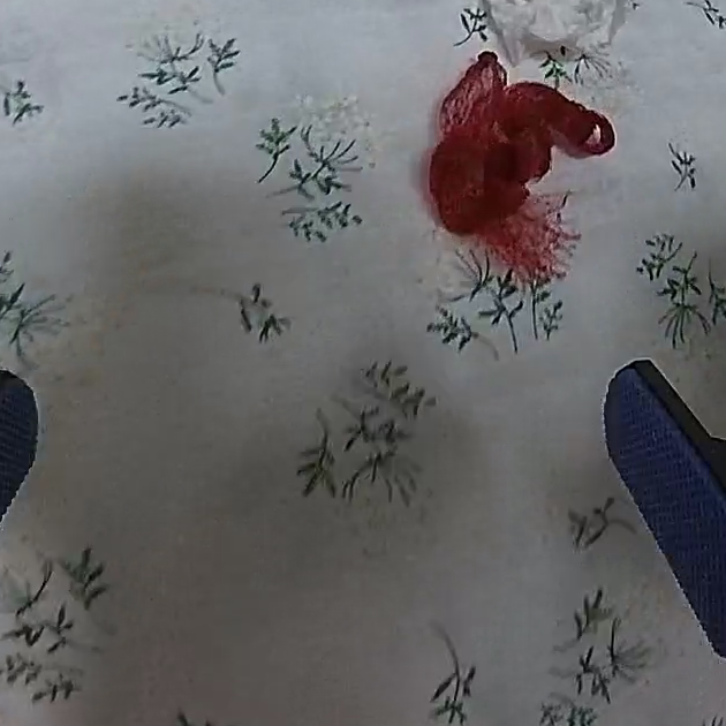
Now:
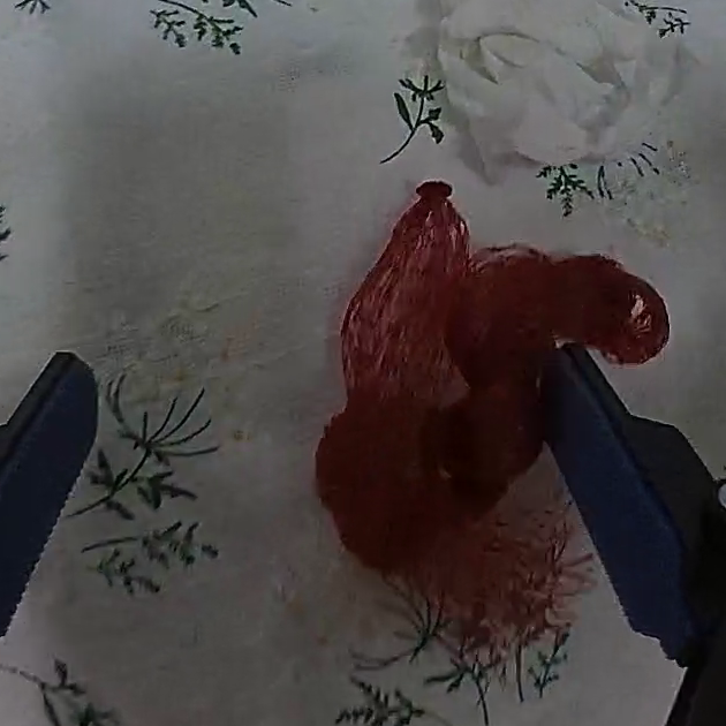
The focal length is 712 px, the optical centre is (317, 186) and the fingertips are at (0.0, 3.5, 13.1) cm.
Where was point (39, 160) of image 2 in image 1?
[254, 19]
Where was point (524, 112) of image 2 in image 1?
[535, 19]
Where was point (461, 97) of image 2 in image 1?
[499, 15]
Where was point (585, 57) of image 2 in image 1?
[574, 2]
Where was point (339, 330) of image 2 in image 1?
[435, 116]
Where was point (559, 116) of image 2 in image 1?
[555, 24]
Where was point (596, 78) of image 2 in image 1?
[579, 12]
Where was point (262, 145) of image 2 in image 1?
[388, 29]
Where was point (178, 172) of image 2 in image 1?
[339, 35]
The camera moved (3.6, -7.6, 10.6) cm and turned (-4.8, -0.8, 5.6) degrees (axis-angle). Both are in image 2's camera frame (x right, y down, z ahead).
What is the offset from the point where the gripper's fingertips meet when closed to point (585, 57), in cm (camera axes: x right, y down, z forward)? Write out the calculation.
Match in image 1: (574, 2)
Lens distortion: too large to triangulate
Estimated depth ≈ 14.3 cm
Right of the camera ≈ 5.8 cm
Down from the camera ≈ -2.8 cm
Offset = (right, down, depth) − fingertips = (5.8, -2.8, 14.3) − (0.0, 3.5, 13.1) = (5.8, -6.3, 1.2) cm
Would the fingertips close on that exact spot? no
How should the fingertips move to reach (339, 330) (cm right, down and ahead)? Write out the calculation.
Match in image 1: (435, 116)
Lens distortion: small
With the camera's turn undone = (435, 116) rotated by (4.8, 0.8, -5.6) degrees = (436, 43)
Disparity in y = 43 − 330 = -287 px
Pixels from centre = 43 − 186 = -143 px
Depth = (focal length × move down − pixels from centre × move ahead) ÷ disparity = (712 × (-7.6) − (-143) × 10.6) ÷ (-287) = (-5411.2 − (-1515.8)) ÷ (-287) = -3895.4 ÷ (-287) = 13.6 cm
Right of the camera = (x − centre x) × depth ÷ focal length = (339 − 317) × 13.6 ÷ 712 = 0.4 cm
Down from the camera = (y − centre y) × depth ÷ focal length = (330 − 186) × 13.6 ÷ 712 = 2.8 cm
Offset = (right, down, depth) − fingertips = (0.4, 2.8, 13.6) − (0.0, 3.5, 13.1) = (0.4, -0.7, 0.5) cm
Would the fingertips close on that exact spot? maybe
